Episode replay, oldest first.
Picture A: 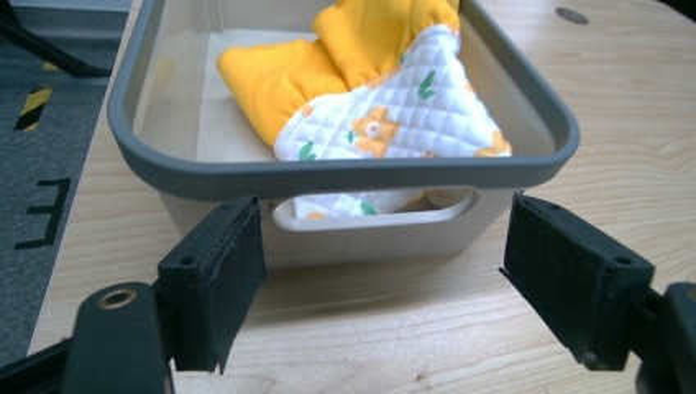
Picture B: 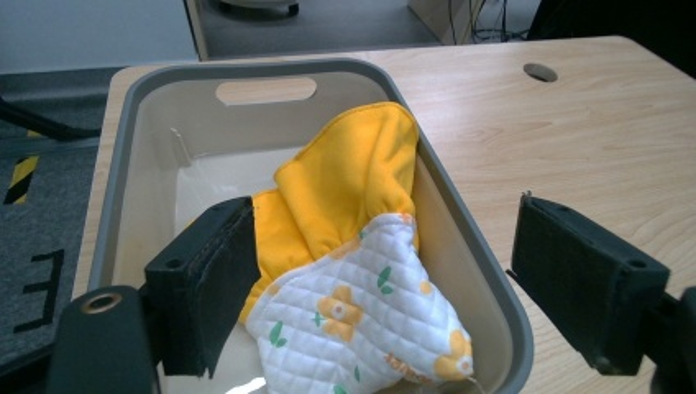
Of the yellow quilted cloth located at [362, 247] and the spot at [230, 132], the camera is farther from the spot at [230, 132].
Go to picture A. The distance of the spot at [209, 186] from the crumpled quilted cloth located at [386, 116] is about 0.12 meters.
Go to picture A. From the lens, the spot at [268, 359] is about 0.17 meters away.
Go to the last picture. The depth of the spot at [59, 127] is 1.06 meters.
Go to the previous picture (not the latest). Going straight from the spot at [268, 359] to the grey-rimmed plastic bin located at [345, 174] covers 0.10 meters.
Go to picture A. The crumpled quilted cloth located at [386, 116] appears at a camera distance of 0.20 meters.
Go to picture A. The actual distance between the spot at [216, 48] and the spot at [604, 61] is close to 0.44 meters.
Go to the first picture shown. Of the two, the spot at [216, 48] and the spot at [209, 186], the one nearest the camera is the spot at [209, 186].
